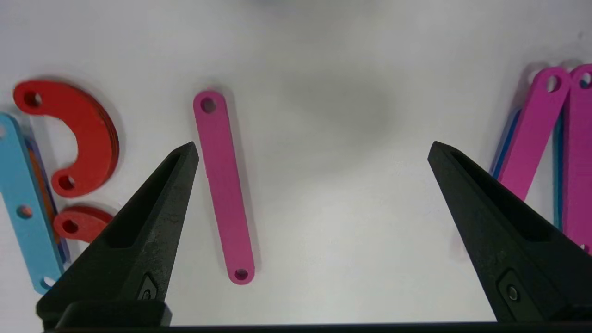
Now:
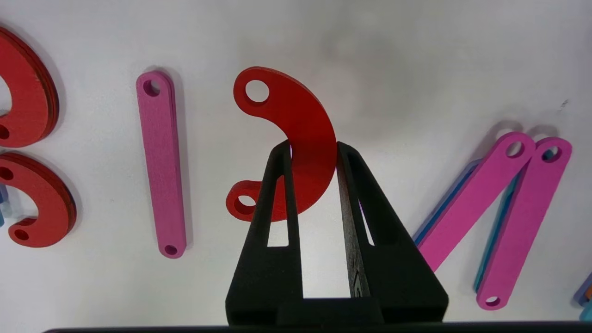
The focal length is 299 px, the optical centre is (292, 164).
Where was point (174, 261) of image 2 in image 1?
[245, 287]
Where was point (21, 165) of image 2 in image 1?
[85, 215]
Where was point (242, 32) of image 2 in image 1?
[282, 38]
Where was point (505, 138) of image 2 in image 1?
[540, 75]
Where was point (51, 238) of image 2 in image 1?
hidden
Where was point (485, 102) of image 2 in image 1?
[509, 51]
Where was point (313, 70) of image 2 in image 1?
[350, 57]
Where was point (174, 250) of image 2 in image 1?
[244, 275]
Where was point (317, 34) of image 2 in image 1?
[348, 26]
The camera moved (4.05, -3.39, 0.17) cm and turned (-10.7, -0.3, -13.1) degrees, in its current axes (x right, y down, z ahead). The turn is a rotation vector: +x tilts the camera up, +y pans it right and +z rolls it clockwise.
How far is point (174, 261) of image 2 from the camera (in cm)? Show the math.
In image 1: (245, 287)
Lens distortion: small
Corrected for the turn = (245, 287) rotated by (10.7, 0.3, 13.1) degrees = (230, 213)
Shift in x = 230 − 174 = 56 px
Pixels from centre = 230 − 292 = -62 px
Depth = (focal length × move right − pixels from centre × move ahead) ÷ shift = (299 × 4.05 − (-62) × 0.17) ÷ 56 = (1210.95 − (-10.54)) ÷ 56 = 1221.49 ÷ 56 = 21.8 cm
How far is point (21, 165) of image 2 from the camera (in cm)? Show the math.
In image 1: (85, 215)
Lens distortion: small
Corrected for the turn = (85, 215) rotated by (10.7, 0.3, 13.1) degrees = (87, 111)
Shift in x = 87 − 21 = 66 px
Pixels from centre = 87 − 292 = -205 px
Depth = (focal length × move right − pixels from centre × move ahead) ÷ shift = (299 × 4.05 − (-205) × 0.17) ÷ 66 = (1210.95 − (-34.85)) ÷ 66 = 1245.8 ÷ 66 = 18.9 cm
